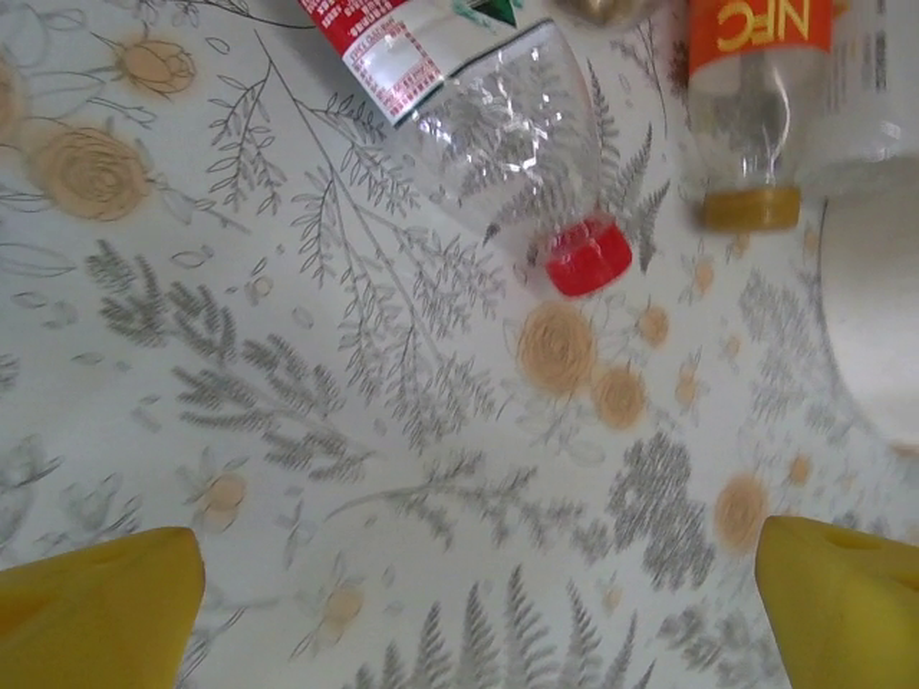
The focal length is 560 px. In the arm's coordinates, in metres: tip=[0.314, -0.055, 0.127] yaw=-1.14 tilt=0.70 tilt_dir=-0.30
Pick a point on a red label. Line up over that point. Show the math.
Red label: at (355, 22)
Where the gripper would land: (314, 462)
Error right in the picture ≈ 0.002 m
Error up in the picture ≈ 0.132 m
Picture right, in the arm's axes = (cos(yaw), sin(yaw)) = (cos(-1.14), sin(-1.14)) = (0.418, -0.909)
Picture up, in the arm's axes = (-sin(yaw), cos(yaw)) = (0.909, 0.418)
Move = error right × picture right + error up × picture up = 0.002 × (0.418, -0.909) + 0.132 × (0.909, 0.418) = (0.121, 0.053) m
New position = tip + move = (0.314, -0.055) + (0.121, 0.053) = (0.435, -0.002) m
Length of the move = √(0.121² + 0.053²) = 0.132 m
Lined up before moving (within 0.02 m)? 0.132 ≥ 0.02, so no
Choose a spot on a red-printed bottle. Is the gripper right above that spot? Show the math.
Red-printed bottle: at (757, 50)
Where the gripper would land: (314, 462)
Error right in the picture ≈ 0.172 m
Error up in the picture ≈ 0.163 m
Picture right, in the arm's axes = (cos(yaw), sin(yaw)) = (cos(-1.14), sin(-1.14)) = (0.418, -0.909)
Picture up, in the arm's axes = (-sin(yaw), cos(yaw)) = (0.909, 0.418)
Move = error right × picture right + error up × picture up = 0.172 × (0.418, -0.909) + 0.163 × (0.909, 0.418) = (0.220, -0.088) m
New position = tip + move = (0.314, -0.055) + (0.220, -0.088) = (0.534, -0.143) m
Length of the move = √(0.220² + (-0.088)²) = 0.237 m
Lined up (within 0.02 m)? 0.237 ≥ 0.02, so no
